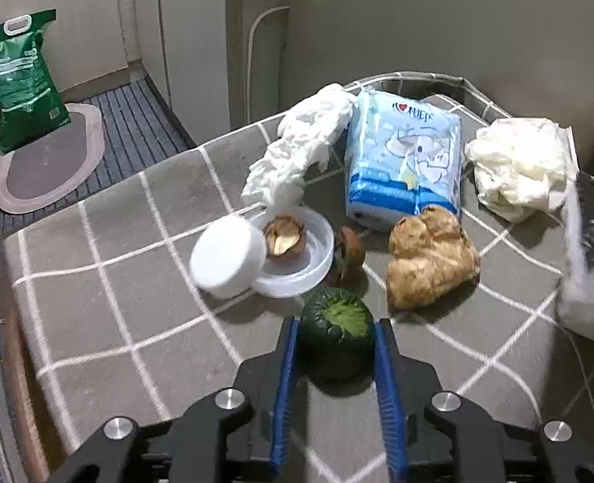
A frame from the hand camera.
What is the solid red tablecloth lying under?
The tablecloth isn't solid red; it is grey with white lines.
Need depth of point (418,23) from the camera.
27.3 centimetres
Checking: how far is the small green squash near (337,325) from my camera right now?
11.4 centimetres
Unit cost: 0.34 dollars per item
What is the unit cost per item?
The unit cost is 0.34 dollars per item.
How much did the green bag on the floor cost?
Can't tell from the photo
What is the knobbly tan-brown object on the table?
A piece of ginger root
